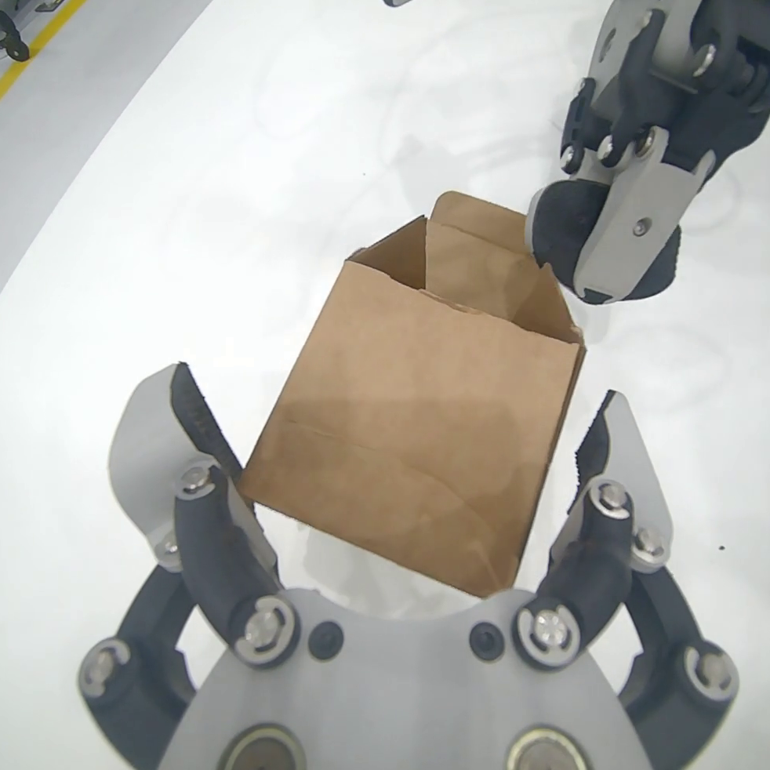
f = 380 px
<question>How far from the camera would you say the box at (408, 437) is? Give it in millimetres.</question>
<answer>98 millimetres</answer>
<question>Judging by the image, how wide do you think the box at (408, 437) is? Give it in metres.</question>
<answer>0.077 metres</answer>
